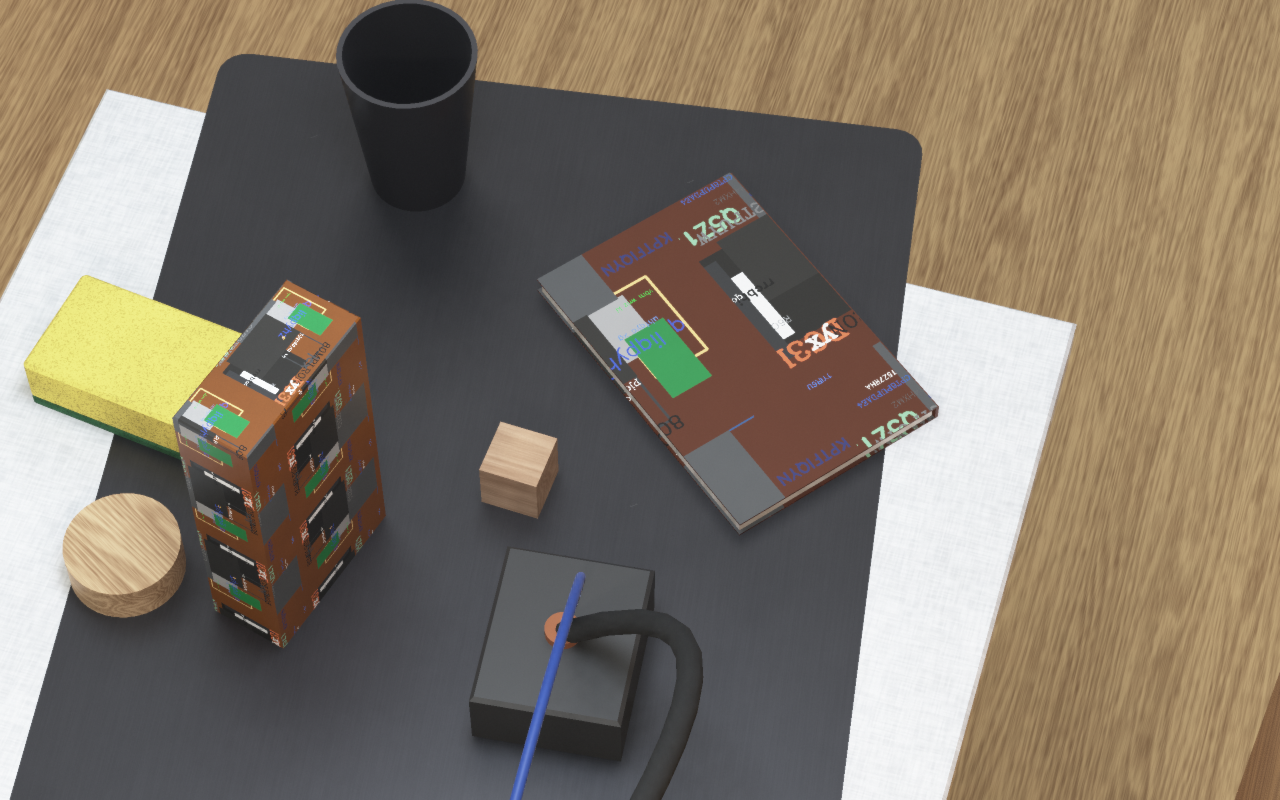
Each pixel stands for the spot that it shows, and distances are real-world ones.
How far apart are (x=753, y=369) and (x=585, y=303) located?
3.80 inches

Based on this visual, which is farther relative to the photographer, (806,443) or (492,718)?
(806,443)

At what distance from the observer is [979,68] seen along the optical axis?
276.3 centimetres

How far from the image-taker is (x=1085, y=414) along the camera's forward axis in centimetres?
256.4

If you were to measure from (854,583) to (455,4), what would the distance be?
1.338m

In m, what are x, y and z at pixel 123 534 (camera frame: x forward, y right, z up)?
(1.559, -0.255, -0.066)

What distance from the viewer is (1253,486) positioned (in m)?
2.526

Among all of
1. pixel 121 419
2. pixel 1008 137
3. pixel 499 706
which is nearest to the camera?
pixel 499 706

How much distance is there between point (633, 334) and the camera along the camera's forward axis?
164.0 centimetres

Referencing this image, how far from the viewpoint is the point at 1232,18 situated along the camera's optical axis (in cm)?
279.5

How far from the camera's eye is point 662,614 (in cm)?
142.9

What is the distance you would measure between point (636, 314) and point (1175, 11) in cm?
128.3

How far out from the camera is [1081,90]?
275.0cm

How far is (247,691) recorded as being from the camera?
5.041 ft

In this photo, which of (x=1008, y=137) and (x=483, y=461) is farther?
(x=1008, y=137)

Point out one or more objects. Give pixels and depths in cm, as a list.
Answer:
- book [736, 352]: 163.4 cm
- sponge [123, 362]: 160.1 cm

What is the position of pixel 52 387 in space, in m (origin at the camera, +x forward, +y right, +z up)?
(1.606, -0.299, 0.006)

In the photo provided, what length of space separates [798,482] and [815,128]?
0.236 m
